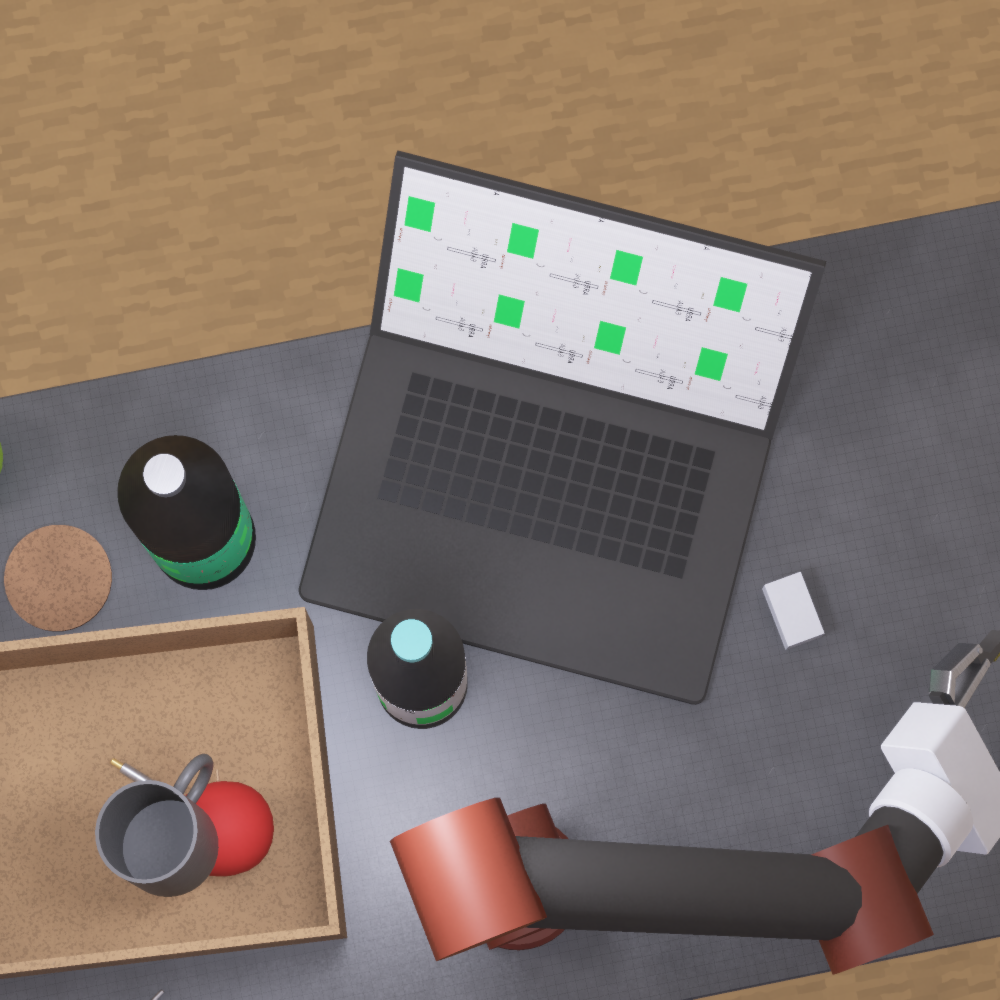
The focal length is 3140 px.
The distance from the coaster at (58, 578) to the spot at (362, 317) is 3.4 feet.
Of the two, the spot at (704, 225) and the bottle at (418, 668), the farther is the spot at (704, 225).
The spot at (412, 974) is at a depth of 8.4 feet.
